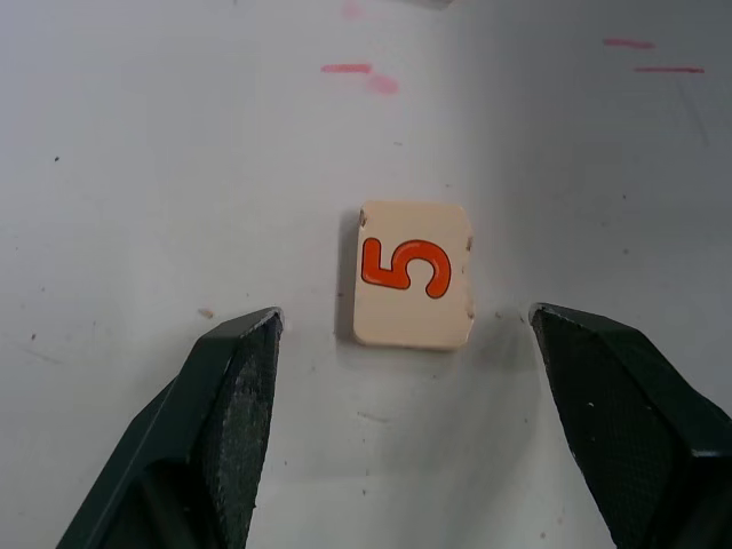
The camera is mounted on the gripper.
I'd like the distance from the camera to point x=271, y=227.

11.3 centimeters

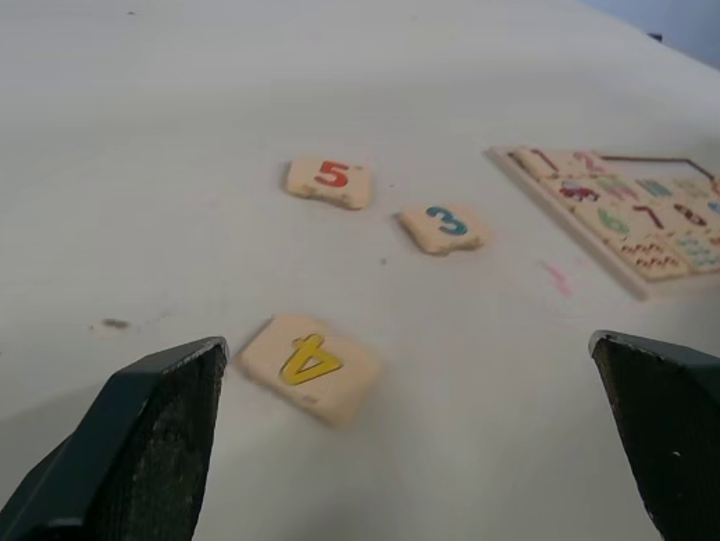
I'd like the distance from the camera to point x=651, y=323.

22.8 centimeters

